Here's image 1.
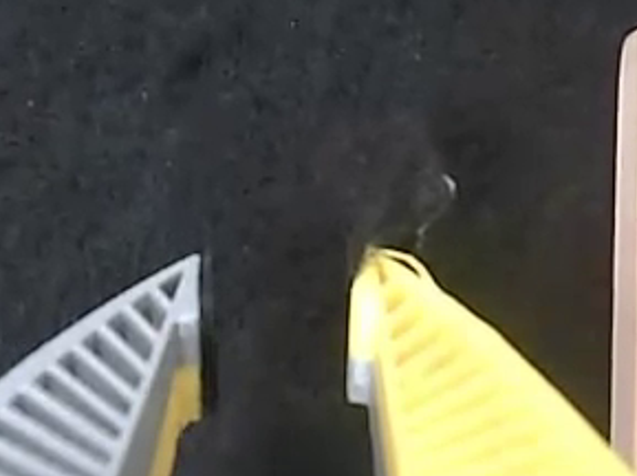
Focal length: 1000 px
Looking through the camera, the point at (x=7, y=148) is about 15 centimetres away.
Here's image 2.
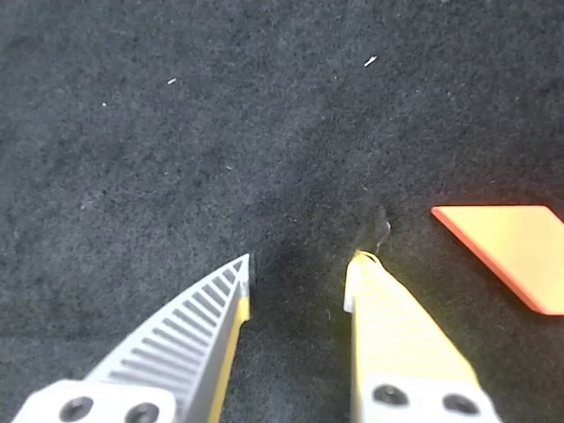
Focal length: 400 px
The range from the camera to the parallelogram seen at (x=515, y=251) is 13 centimetres.
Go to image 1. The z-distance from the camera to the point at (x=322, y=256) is 16 centimetres.
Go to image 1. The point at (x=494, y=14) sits 16 centimetres from the camera.
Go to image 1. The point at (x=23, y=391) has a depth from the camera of 11 centimetres.
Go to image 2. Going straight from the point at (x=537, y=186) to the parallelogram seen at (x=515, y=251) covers 2 centimetres.
